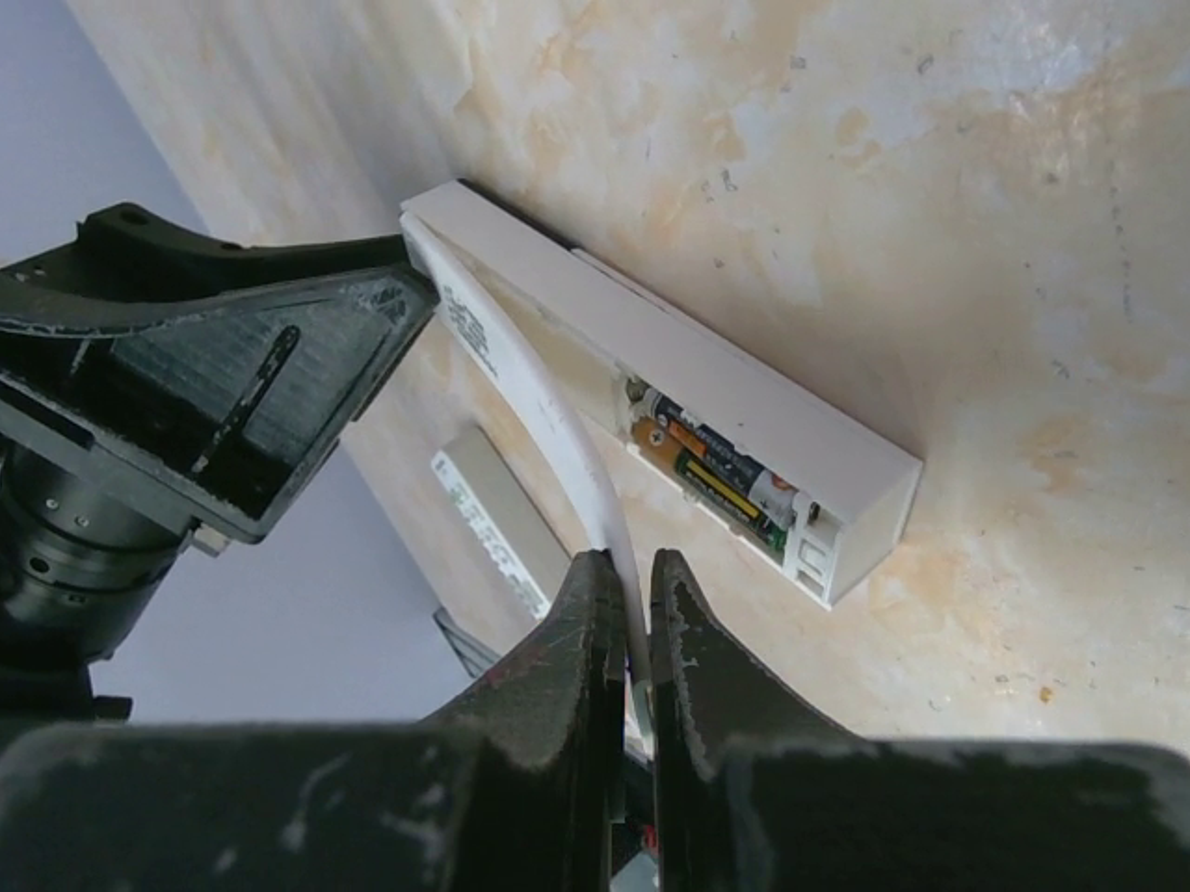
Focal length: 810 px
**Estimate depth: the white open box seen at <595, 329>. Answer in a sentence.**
The distance between the lens and the white open box seen at <595, 329> is 6.9 inches.

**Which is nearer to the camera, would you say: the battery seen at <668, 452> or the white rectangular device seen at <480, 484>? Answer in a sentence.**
Between the battery seen at <668, 452> and the white rectangular device seen at <480, 484>, the one more in the foreground is the battery.

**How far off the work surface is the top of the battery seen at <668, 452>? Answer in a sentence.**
The top of the battery seen at <668, 452> is 1.0 inches above the work surface.

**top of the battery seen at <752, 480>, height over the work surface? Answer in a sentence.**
The top of the battery seen at <752, 480> is 0.9 inches above the work surface.

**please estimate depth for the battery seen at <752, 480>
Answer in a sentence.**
The battery seen at <752, 480> has a depth from the camera of 6.0 inches.

